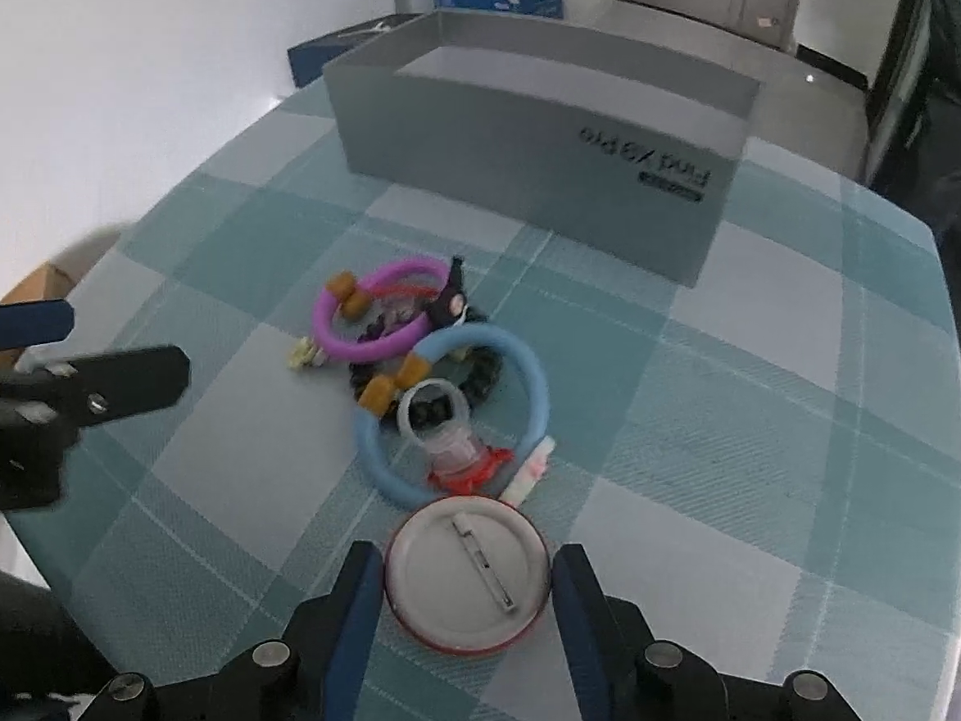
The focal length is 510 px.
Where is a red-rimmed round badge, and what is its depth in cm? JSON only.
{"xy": [467, 580], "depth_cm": 12.0}
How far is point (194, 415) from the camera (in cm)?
17.2
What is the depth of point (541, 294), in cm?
18.6
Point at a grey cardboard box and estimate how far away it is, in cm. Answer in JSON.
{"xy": [604, 140], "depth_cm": 15.0}
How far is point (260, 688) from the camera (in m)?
0.067
